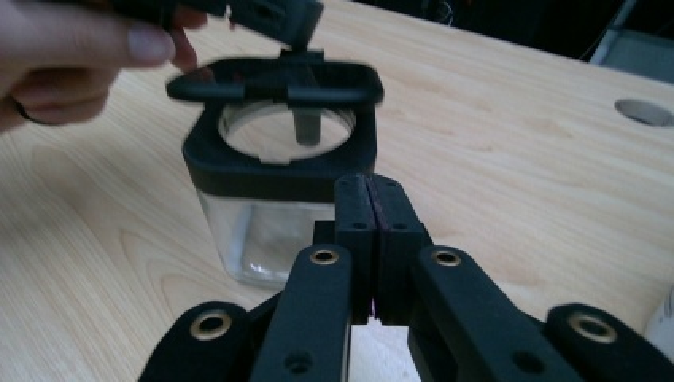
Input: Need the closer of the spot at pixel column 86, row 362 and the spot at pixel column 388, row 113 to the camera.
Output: Comparing the spot at pixel column 86, row 362 with the spot at pixel column 388, row 113, the nearer to the camera is the spot at pixel column 86, row 362.
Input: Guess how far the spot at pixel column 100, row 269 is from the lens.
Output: The range from the camera to the spot at pixel column 100, row 269 is 0.182 meters.
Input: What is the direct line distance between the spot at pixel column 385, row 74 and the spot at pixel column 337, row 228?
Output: Between the spot at pixel column 385, row 74 and the spot at pixel column 337, row 228, the distance is 0.313 meters.
